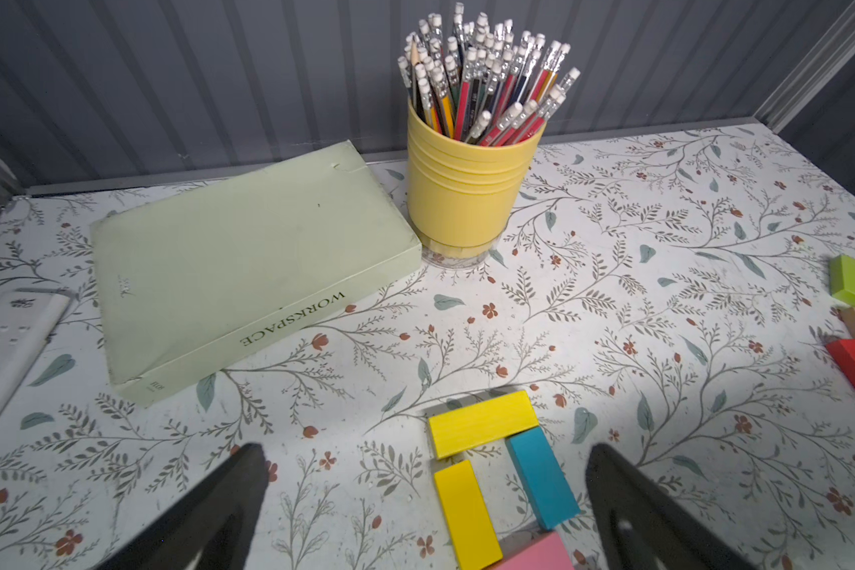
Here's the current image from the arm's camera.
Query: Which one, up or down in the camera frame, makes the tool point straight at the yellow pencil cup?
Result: Up.
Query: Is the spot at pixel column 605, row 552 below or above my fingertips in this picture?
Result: Below.
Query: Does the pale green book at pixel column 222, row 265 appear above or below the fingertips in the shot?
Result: Above.
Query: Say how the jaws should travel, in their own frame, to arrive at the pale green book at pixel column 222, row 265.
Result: 18.6cm to the left, 5.1cm down, 21.6cm forward.
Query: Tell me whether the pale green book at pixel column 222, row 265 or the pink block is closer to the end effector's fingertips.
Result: The pink block.
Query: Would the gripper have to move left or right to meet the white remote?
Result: Left.
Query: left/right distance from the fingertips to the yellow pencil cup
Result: 3.1cm to the right.
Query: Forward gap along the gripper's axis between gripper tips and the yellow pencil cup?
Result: About 20.8cm.
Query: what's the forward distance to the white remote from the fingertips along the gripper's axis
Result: About 18.3cm.
